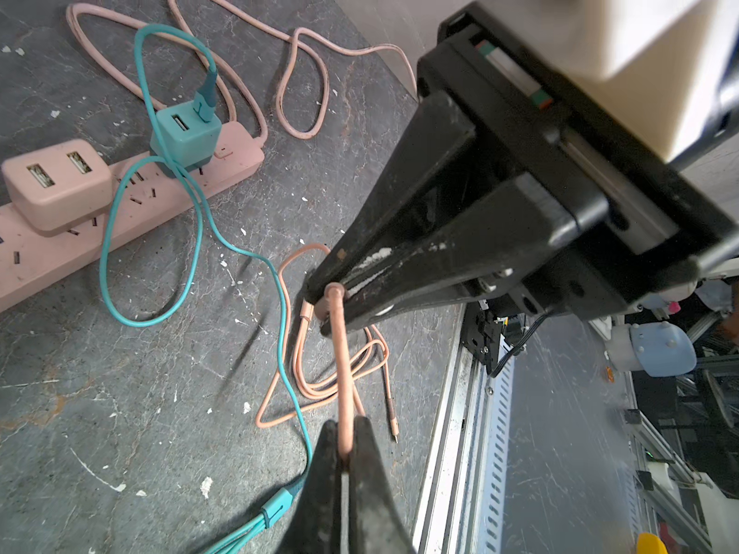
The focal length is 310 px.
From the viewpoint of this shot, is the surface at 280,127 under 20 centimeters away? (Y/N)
N.
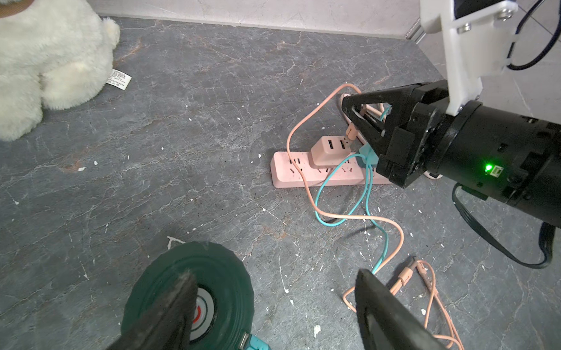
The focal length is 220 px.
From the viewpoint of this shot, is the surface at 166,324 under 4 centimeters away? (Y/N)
N.
